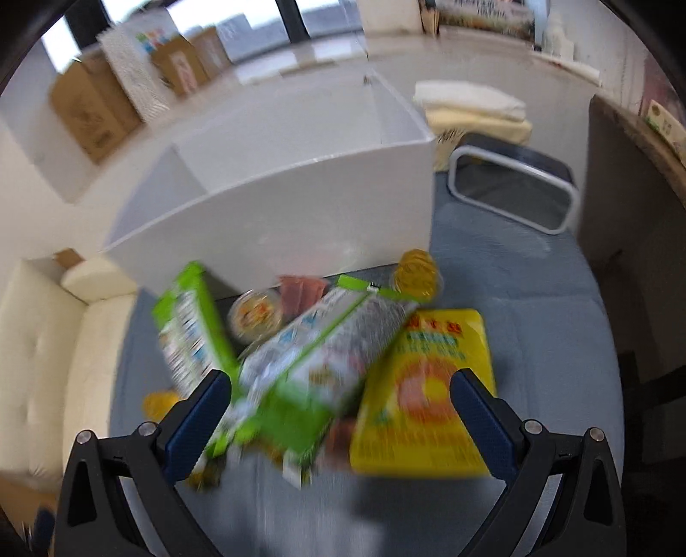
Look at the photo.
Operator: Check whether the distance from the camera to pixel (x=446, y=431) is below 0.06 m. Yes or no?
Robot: no
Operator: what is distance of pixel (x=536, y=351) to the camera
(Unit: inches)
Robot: 5.8
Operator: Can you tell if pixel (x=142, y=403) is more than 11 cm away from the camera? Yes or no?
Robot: yes
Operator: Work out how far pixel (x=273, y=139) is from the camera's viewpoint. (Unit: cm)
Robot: 26.6
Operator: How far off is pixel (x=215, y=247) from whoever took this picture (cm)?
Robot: 13.8
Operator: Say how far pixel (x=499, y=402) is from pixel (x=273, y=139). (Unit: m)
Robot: 0.322
